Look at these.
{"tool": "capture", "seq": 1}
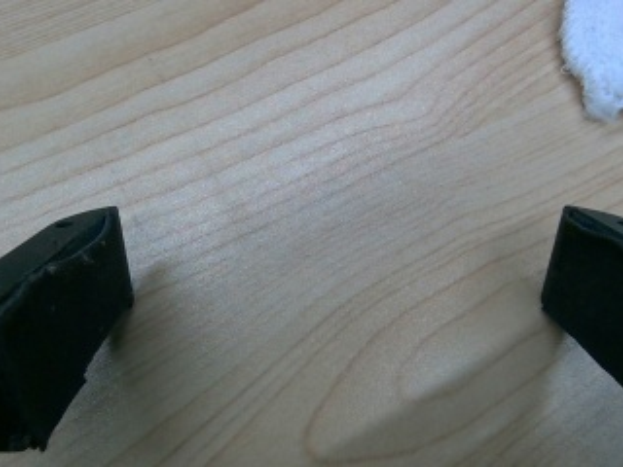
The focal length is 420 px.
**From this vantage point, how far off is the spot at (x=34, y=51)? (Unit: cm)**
roughly 12 centimeters

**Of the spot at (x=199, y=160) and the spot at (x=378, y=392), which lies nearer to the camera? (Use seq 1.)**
the spot at (x=378, y=392)

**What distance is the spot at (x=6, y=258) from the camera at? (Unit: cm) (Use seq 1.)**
roughly 6 centimeters

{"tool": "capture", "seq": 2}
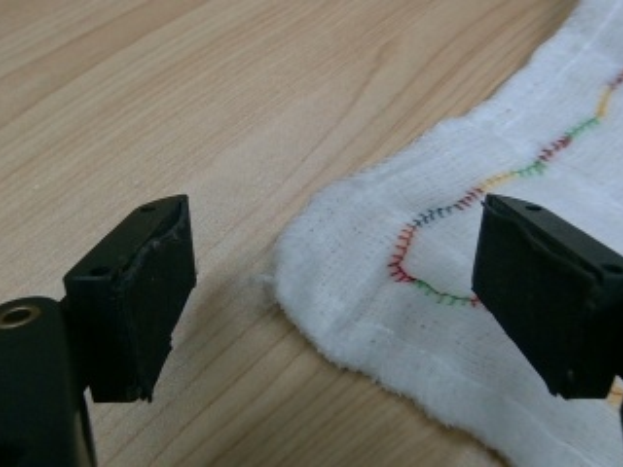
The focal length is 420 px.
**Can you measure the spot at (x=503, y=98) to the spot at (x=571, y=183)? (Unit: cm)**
roughly 4 centimeters

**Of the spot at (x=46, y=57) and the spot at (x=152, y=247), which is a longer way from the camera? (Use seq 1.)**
the spot at (x=46, y=57)

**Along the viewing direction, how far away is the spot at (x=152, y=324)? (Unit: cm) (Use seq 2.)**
roughly 8 centimeters

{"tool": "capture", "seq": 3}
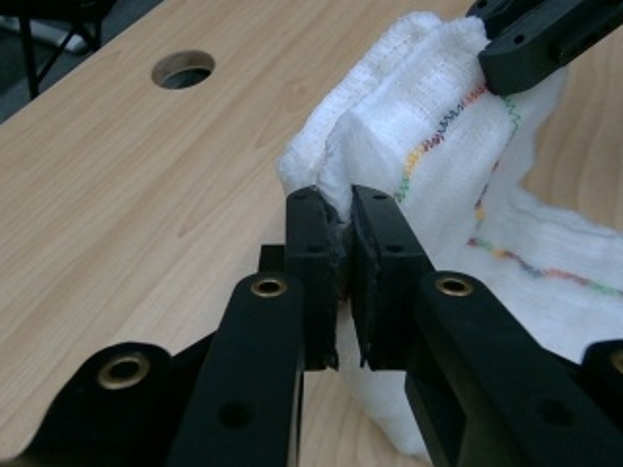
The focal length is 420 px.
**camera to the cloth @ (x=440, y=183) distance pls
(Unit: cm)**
roughly 13 centimeters

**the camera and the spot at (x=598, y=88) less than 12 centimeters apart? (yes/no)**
no

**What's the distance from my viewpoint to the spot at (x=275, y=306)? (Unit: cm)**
roughly 7 centimeters

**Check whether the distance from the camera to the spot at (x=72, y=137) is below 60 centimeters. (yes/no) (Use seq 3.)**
yes

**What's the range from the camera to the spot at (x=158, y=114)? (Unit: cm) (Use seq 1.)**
roughly 11 centimeters

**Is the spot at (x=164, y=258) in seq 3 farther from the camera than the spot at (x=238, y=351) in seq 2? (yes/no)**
yes

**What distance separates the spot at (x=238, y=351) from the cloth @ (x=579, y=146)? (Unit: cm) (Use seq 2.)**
roughly 12 centimeters

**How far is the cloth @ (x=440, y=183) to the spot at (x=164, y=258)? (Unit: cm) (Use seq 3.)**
roughly 16 centimeters

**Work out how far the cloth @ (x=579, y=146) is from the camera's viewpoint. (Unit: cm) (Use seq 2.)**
roughly 14 centimeters

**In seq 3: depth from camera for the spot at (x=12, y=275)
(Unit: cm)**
roughly 23 centimeters

